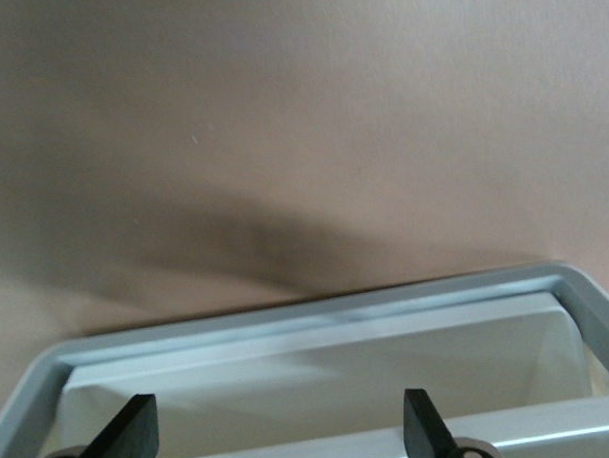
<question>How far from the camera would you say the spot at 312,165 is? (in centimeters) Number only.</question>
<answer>18.0</answer>
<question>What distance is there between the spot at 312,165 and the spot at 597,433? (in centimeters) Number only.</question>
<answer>14.7</answer>
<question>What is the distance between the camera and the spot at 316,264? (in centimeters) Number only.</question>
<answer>21.1</answer>
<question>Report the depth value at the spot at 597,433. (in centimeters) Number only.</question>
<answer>14.6</answer>
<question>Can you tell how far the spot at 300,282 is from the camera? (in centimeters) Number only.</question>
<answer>21.8</answer>
